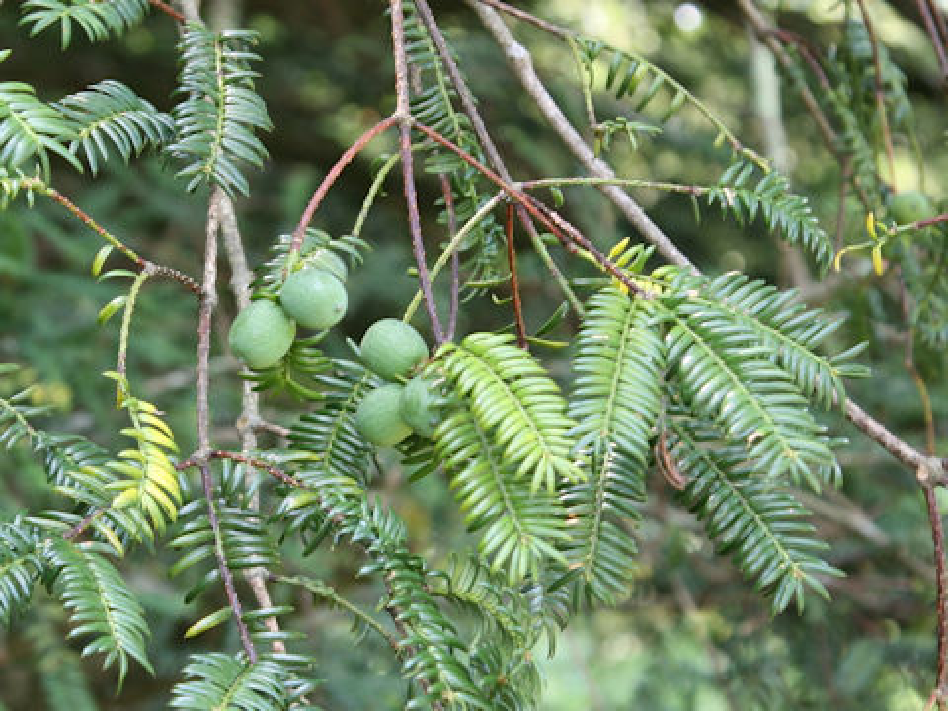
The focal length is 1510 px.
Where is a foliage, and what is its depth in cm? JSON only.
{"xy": [218, 109], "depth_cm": 58.9}
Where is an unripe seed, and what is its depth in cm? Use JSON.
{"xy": [261, 334], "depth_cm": 50.4}
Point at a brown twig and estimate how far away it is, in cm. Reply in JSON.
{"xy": [208, 413], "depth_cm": 54.5}
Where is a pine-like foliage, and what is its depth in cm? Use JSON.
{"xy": [613, 437], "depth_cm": 46.6}
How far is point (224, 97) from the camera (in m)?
0.592
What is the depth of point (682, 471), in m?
0.544
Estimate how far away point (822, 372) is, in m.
0.504
